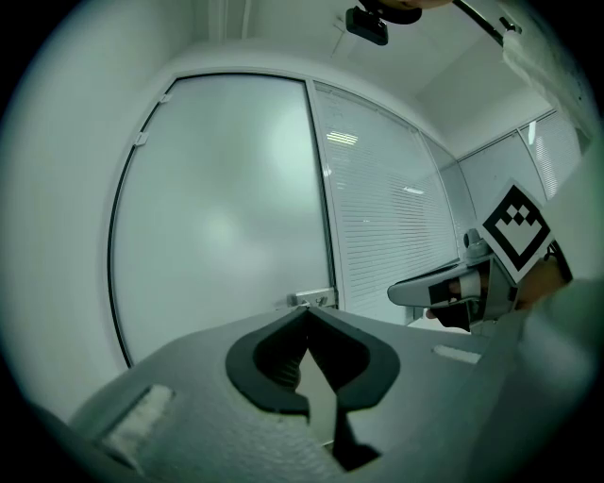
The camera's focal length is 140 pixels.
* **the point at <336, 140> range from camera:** 63.4 centimetres
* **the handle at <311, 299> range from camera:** 48.1 centimetres
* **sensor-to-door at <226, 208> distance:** 45.1 centimetres
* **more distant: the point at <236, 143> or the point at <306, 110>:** The point at <306, 110>
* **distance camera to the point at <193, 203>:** 41.8 centimetres
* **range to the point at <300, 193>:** 53.8 centimetres
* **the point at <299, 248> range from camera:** 50.5 centimetres
